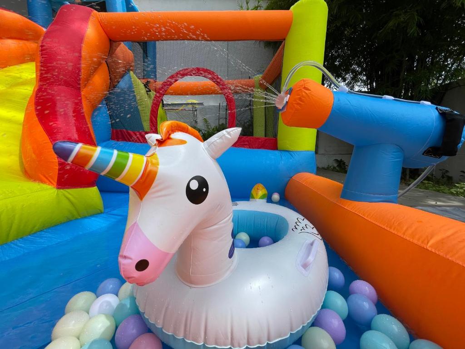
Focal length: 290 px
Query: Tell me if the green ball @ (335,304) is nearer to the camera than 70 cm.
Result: Yes
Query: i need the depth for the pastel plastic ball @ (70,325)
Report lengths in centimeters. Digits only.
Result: 42.7
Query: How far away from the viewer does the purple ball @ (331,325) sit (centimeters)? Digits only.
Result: 42.7
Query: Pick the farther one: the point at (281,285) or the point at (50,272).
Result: point at (50,272)
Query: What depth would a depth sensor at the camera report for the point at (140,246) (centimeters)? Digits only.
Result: 30.7
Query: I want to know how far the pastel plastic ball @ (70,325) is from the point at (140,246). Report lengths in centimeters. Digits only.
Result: 23.6
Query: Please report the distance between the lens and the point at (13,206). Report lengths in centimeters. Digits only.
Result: 67.0
